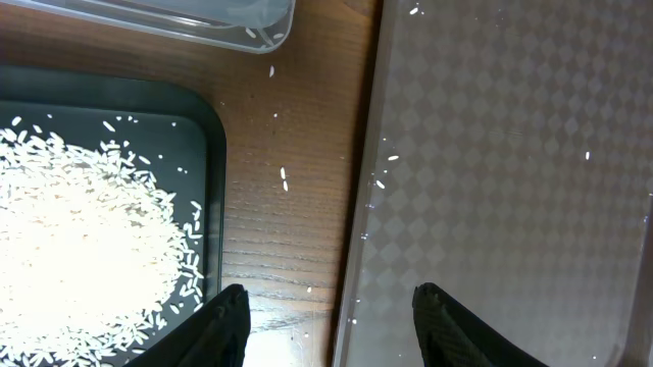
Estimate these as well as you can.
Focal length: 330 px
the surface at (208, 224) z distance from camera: 7.3 inches.
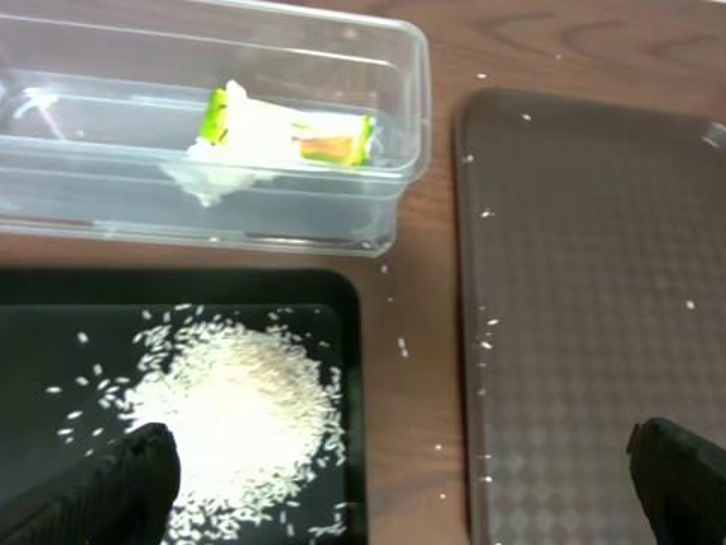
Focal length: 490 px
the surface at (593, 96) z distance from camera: 18.7 inches.
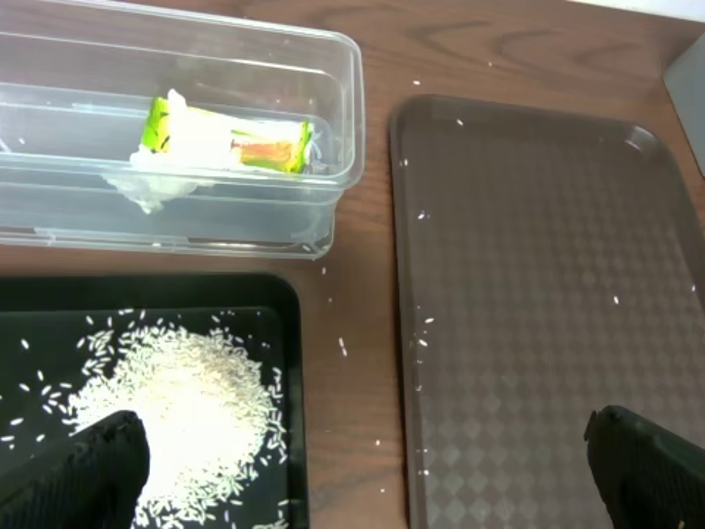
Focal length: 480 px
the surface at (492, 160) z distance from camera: 17.8 inches.
